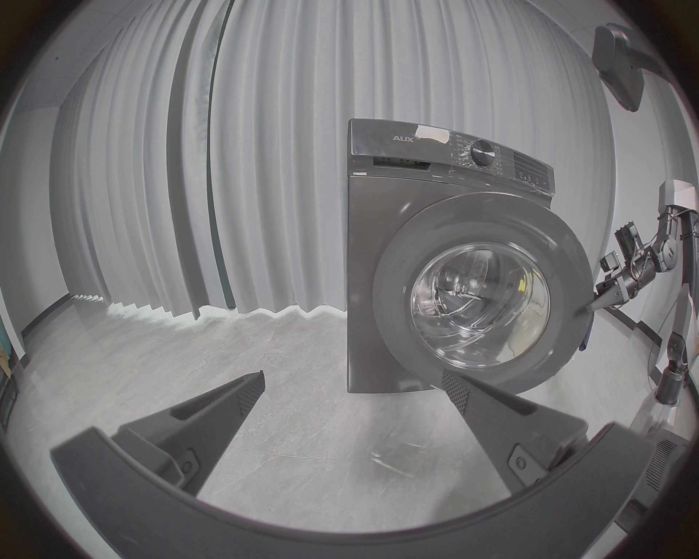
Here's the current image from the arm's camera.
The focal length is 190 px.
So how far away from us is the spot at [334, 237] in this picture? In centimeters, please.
92.1 cm
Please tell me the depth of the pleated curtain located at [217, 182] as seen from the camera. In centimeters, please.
75.6 cm
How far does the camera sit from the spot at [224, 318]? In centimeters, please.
105.3 cm
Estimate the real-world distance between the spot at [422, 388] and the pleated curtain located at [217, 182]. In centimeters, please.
127.9 cm
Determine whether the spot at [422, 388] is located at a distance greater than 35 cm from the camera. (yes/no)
Yes
